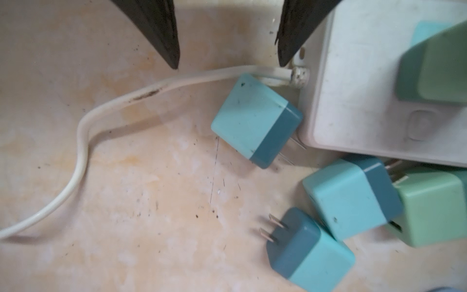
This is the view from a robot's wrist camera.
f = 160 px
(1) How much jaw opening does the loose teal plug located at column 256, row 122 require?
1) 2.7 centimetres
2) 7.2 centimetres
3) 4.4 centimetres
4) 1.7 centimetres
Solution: 3)
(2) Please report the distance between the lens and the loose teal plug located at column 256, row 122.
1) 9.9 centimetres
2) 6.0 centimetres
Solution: 1)
